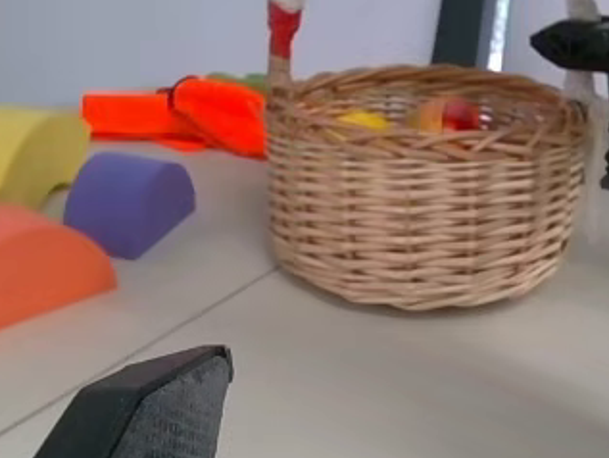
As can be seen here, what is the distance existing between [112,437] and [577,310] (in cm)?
41.5

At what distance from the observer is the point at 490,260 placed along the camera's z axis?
423 millimetres

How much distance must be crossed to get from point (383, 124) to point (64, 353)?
26.5 centimetres

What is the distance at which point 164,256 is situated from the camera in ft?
1.66

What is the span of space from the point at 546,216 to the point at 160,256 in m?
0.24

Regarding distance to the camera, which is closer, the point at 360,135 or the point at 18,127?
the point at 360,135

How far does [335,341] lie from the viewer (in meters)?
0.40

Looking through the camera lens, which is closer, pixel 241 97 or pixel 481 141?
pixel 481 141

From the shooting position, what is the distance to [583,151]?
43.6 centimetres

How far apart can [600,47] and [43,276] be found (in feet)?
1.08

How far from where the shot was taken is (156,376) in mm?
84

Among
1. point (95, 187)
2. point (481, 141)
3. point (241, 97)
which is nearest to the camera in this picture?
point (481, 141)

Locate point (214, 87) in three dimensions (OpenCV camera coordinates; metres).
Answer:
(-0.078, -0.125, 0.721)

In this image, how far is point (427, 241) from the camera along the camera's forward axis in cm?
41.2

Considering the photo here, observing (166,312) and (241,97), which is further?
(241,97)

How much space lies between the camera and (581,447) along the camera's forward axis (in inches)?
12.56

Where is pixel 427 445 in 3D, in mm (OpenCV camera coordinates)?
(53, 94, 320)

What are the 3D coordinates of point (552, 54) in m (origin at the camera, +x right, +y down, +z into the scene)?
(0.147, -0.104, 0.450)

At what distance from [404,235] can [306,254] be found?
6.7 cm

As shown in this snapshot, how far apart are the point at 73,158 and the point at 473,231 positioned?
342 mm

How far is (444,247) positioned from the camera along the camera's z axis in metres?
0.41

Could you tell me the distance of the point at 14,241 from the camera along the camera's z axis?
1.368 feet

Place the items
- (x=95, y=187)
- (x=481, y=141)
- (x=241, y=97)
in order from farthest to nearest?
(x=241, y=97), (x=95, y=187), (x=481, y=141)
